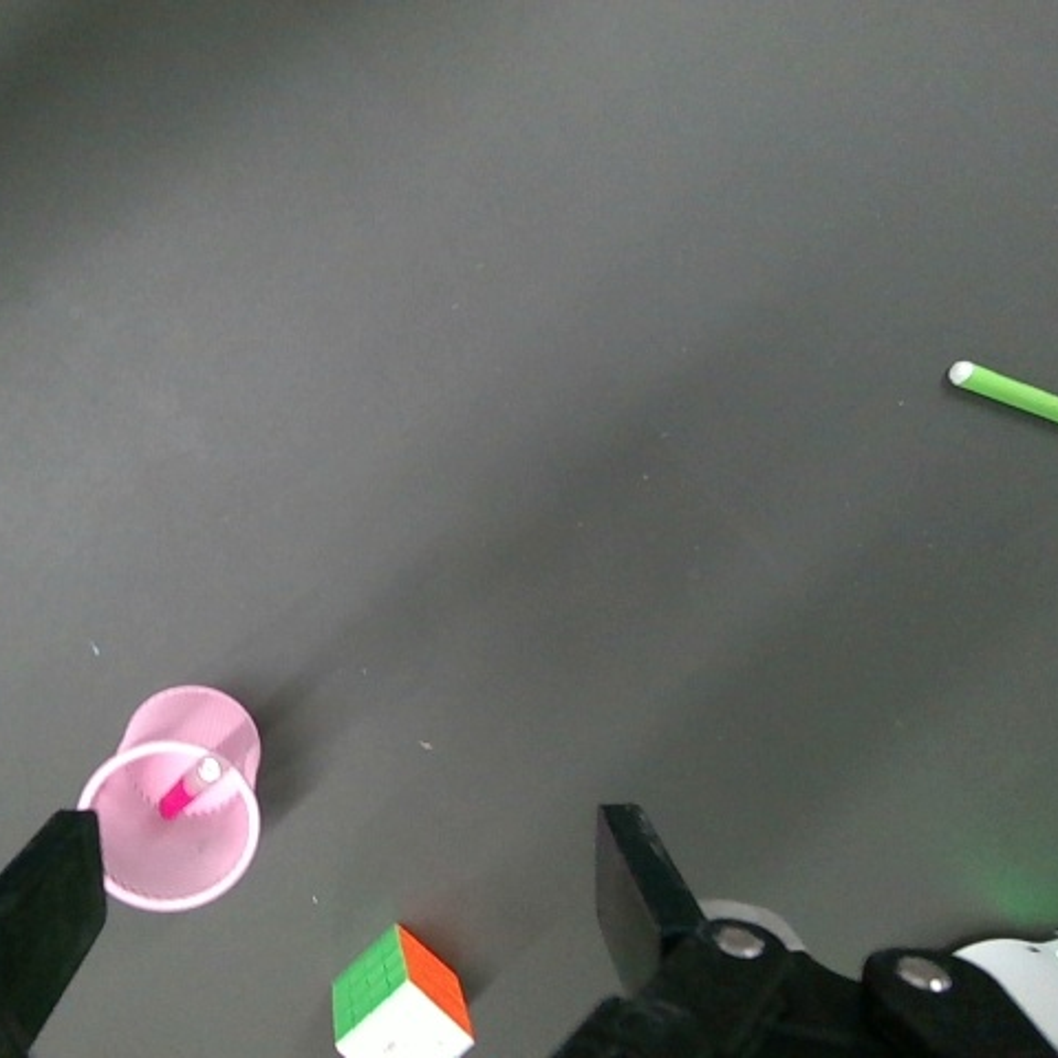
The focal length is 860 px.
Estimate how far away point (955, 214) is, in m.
0.53
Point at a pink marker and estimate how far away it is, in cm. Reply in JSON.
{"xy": [170, 810], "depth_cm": 50.9}
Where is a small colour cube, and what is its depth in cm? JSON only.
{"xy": [402, 1008], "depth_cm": 49.8}
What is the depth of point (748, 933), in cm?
10.5
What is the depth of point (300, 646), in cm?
51.9
